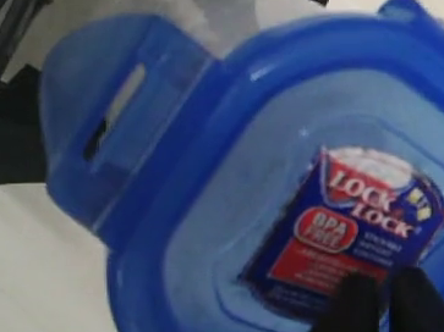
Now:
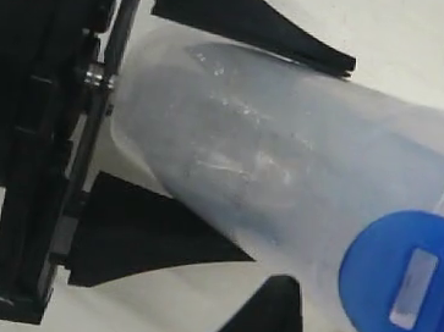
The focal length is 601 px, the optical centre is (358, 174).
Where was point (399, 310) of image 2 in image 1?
moved
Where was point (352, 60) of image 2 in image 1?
out of view
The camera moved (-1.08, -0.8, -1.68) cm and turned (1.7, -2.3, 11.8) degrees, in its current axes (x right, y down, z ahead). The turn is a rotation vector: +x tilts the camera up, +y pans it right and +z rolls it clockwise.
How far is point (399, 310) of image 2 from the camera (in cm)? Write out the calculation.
In image 1: it moved, so can't triangulate
Depth by eye ≈ 12.6 cm
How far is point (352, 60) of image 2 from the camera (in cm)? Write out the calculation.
In image 1: out of view, so can't triangulate
Depth by eye ≈ 21.0 cm
